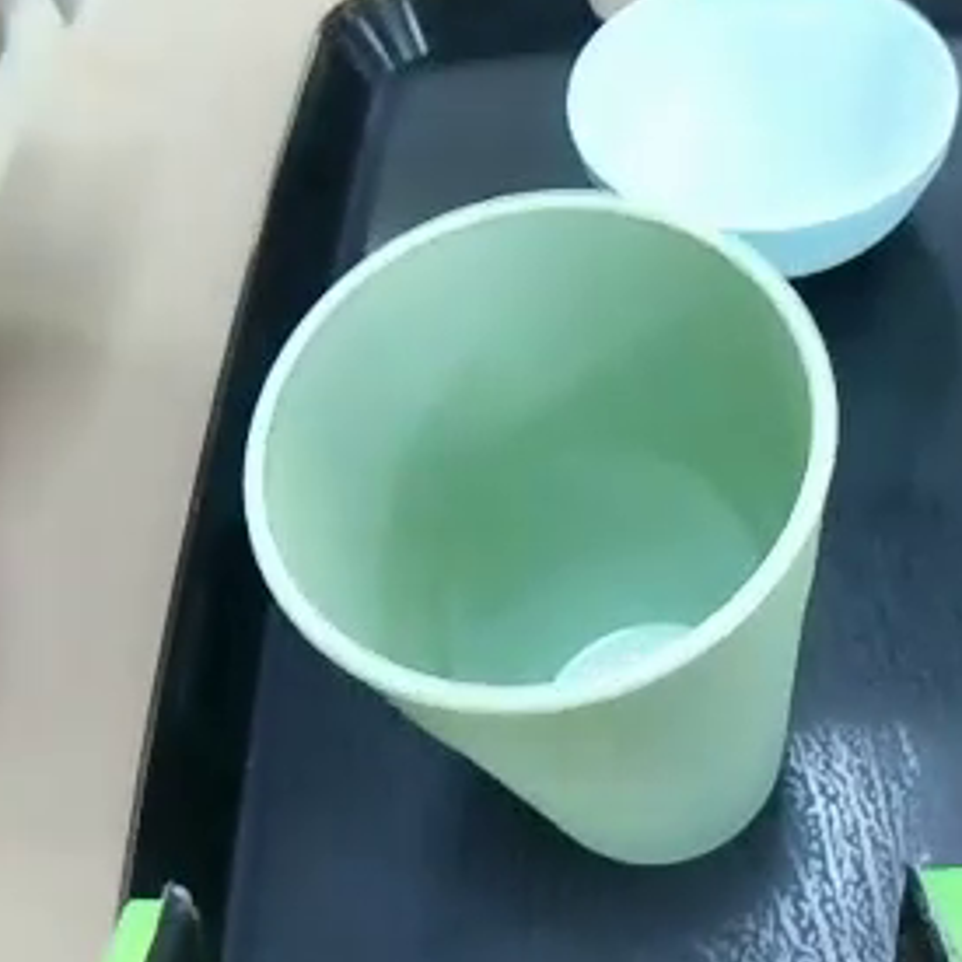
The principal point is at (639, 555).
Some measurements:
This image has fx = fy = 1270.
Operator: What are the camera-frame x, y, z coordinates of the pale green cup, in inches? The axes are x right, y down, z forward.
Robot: (-0.8, -0.4, 10.8)
